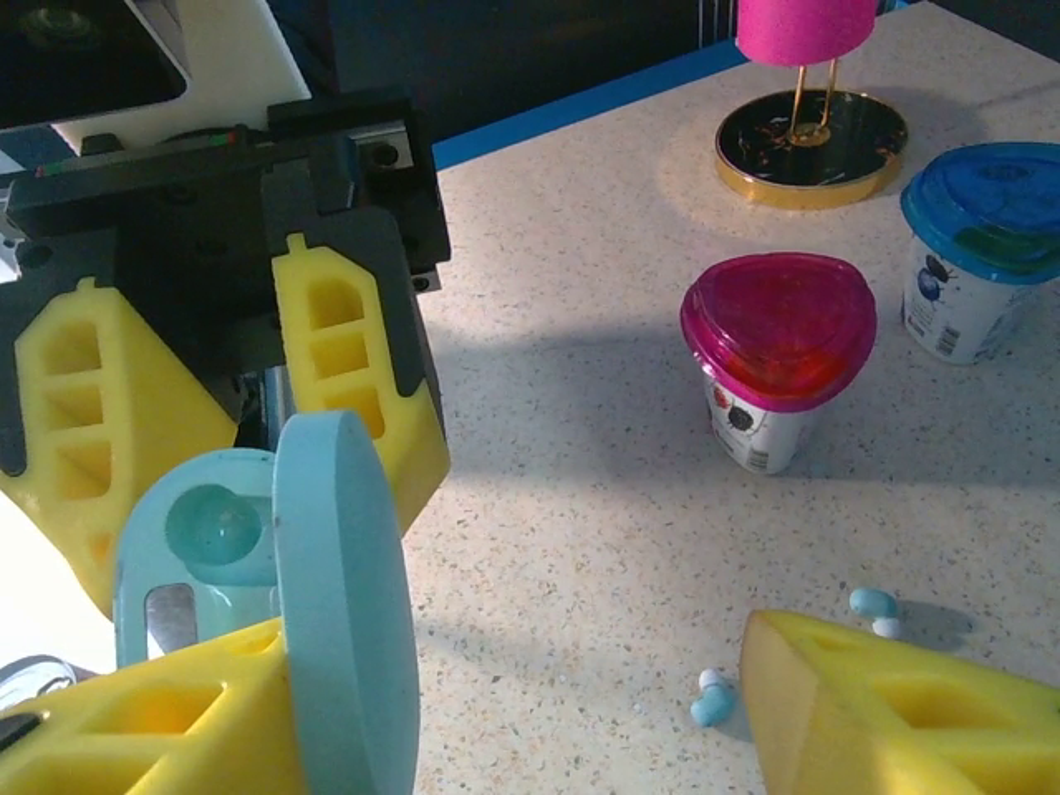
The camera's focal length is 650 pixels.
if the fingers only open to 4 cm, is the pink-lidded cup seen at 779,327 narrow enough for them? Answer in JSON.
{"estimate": false}
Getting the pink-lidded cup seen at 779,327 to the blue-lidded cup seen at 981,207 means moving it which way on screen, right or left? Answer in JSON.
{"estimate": "right"}
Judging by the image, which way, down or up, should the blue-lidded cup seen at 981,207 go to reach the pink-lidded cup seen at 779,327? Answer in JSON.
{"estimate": "down"}
